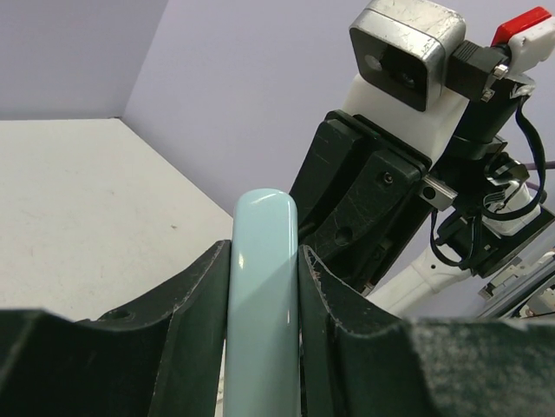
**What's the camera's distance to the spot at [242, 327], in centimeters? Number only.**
12.2

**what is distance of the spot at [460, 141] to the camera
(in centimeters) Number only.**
20.9

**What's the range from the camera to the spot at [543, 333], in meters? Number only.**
0.032

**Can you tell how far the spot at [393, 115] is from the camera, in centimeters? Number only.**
16.5

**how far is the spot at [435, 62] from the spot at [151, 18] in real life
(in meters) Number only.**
0.882

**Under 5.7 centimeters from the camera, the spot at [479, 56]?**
nope

